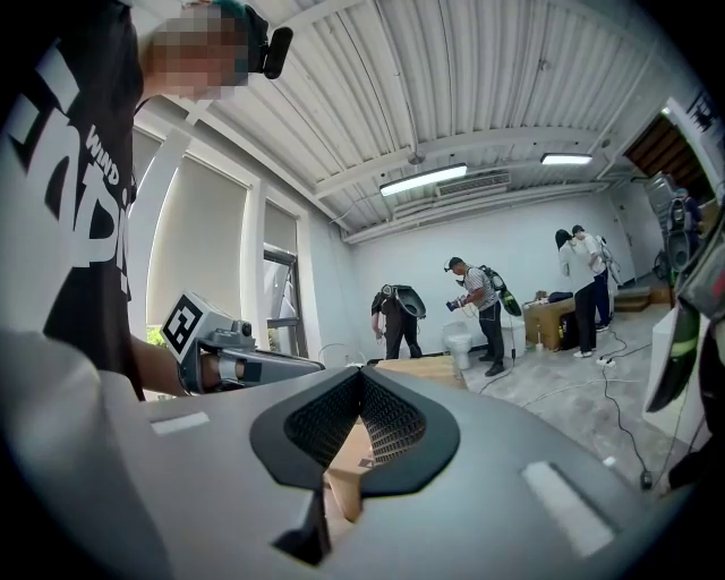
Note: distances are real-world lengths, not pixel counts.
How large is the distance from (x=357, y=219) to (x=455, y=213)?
185.4cm

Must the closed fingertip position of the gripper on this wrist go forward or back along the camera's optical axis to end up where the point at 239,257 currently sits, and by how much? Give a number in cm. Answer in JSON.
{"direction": "forward", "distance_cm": 125.6}

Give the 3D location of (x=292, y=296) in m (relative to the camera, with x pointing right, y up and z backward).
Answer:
(-0.925, -0.155, -2.104)

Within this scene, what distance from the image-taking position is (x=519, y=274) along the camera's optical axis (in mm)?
2364

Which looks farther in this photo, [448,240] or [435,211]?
[448,240]

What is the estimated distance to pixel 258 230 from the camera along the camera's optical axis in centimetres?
140.5

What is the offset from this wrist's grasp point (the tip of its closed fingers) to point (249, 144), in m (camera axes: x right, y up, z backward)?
(-1.054, 1.345, -1.029)

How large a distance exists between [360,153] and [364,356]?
3.16 meters

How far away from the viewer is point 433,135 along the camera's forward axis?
1529 millimetres

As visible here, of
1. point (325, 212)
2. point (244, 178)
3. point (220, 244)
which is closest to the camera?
point (220, 244)

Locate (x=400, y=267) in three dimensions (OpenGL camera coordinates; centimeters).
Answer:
(66.2, 30.3, -312.7)

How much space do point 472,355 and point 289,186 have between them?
143.52 inches

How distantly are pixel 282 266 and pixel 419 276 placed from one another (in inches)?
88.46

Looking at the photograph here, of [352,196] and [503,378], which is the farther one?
[352,196]

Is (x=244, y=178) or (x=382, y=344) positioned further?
(x=382, y=344)

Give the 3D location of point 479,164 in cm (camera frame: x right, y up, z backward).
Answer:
(169.7, 176.4, -193.9)

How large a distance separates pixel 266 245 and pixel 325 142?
4.270 feet

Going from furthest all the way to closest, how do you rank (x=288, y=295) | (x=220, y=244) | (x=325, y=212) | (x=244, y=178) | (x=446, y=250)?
(x=446, y=250)
(x=325, y=212)
(x=288, y=295)
(x=244, y=178)
(x=220, y=244)

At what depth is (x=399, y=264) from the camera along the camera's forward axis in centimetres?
313.8

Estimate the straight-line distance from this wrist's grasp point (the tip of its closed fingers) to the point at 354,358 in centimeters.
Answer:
274.5

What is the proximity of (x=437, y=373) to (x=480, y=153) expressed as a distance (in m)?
2.71

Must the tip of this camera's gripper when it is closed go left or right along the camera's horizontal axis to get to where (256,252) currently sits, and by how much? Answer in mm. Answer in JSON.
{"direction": "left", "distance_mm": 949}

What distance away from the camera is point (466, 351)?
2.03 meters

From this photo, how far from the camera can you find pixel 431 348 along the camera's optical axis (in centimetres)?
278.5

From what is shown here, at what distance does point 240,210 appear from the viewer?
1.42 meters

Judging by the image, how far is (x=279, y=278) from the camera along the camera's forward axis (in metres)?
2.06

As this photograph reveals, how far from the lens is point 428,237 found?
118.28 inches
